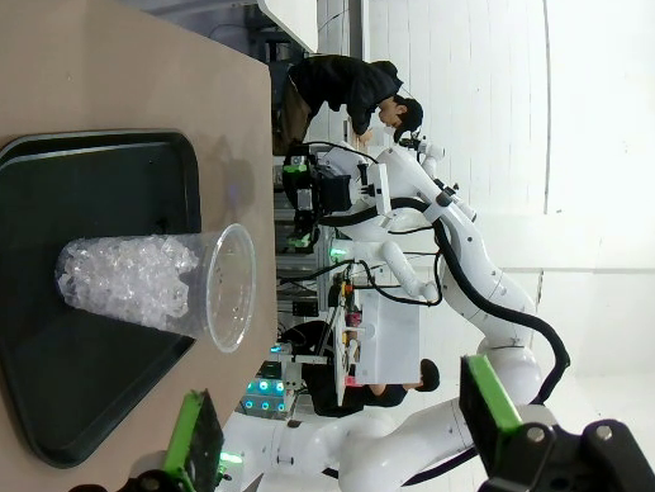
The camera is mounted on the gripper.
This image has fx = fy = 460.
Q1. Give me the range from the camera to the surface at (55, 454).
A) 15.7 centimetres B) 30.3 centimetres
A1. B)

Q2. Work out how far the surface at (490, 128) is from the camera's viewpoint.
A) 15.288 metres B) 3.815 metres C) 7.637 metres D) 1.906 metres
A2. B)

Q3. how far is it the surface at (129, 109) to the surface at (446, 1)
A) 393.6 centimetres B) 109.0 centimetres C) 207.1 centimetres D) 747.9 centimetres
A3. A)

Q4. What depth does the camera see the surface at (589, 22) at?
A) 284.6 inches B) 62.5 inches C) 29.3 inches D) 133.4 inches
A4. D)

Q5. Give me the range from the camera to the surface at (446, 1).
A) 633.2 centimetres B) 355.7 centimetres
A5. B)

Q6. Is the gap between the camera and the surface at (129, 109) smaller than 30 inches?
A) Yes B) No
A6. A)

